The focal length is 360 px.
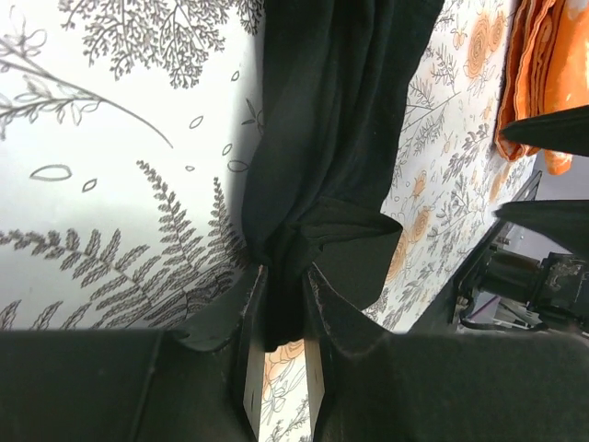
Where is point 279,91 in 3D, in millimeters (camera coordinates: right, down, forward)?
(-3, -47, 128)

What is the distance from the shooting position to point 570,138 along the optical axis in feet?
0.60

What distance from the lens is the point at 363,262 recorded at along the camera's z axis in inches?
6.87

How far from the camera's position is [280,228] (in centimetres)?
13.9

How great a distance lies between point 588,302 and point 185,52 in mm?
479

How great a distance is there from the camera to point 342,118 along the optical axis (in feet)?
0.48

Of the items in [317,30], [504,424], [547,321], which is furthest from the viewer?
[547,321]

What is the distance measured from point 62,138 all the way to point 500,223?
55.7 centimetres

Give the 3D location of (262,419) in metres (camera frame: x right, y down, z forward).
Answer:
(-0.013, 0.105, 0.194)

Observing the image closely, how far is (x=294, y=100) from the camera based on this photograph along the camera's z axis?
12.8 centimetres

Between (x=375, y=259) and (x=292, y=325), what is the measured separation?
2.27 inches

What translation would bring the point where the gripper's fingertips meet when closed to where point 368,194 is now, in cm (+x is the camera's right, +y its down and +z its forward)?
(3.9, -3.2, 2.0)

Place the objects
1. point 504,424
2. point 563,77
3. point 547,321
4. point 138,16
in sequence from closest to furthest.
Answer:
point 504,424, point 138,16, point 563,77, point 547,321

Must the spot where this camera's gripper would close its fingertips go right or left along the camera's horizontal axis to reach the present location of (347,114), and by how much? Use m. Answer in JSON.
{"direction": "right", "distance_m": 0.026}

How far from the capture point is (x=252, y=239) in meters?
0.14

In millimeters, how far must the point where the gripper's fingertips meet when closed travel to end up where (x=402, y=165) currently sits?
125

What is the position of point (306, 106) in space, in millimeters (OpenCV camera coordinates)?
(7, -43, 131)

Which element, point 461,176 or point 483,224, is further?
point 483,224

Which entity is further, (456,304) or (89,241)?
(456,304)

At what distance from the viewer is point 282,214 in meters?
0.14

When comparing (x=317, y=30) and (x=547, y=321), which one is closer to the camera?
(x=317, y=30)

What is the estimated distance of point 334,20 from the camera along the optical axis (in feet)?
0.44

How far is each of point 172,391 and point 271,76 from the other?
0.376ft

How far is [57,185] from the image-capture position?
90 mm

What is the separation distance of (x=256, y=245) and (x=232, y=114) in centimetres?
4.9

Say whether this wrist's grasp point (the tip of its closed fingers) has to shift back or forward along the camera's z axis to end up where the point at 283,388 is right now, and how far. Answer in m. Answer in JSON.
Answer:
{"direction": "forward", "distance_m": 0.051}
